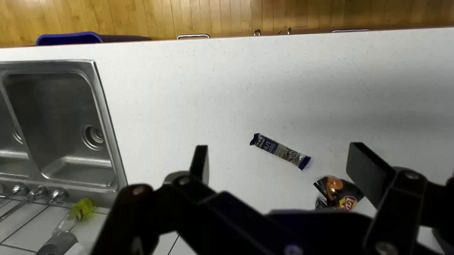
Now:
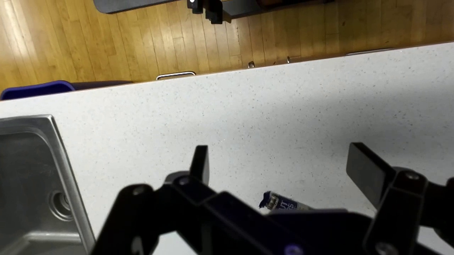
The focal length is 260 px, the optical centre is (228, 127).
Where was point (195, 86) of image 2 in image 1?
[209, 47]
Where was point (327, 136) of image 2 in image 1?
[305, 95]
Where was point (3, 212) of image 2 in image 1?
[45, 138]
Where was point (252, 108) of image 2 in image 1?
[251, 68]
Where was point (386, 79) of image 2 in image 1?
[352, 53]
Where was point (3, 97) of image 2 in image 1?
[40, 42]
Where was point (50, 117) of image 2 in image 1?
[92, 62]
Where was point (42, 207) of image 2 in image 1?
[76, 137]
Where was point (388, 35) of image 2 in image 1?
[389, 14]
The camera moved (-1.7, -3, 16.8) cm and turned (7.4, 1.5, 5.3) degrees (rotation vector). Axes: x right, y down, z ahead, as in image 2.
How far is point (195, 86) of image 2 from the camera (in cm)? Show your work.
Match in image 1: (209, 47)
Lens distortion: small
Corrected for the turn = (209, 47) rotated by (-7.4, -1.5, -5.3) degrees = (197, 85)
Disparity in x = 197 − 195 = 2 px, too small to triangulate
Depth ≈ 51.7 cm
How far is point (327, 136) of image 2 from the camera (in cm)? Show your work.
Match in image 1: (305, 95)
Lens distortion: small
Corrected for the turn = (305, 95) rotated by (-7.4, -1.5, -5.3) degrees = (295, 122)
Disparity in x = 295 − 327 = -32 px
Pixels from centre = 295 − 228 = 67 px
Depth = (focal length × move right − pixels from centre × move ahead) / disparity = (260 × (-1.7) − 67 × 16.8) / (-32) = (-442 − 1125.6) / (-32) = -1567.6 / (-32) = 49.0 cm
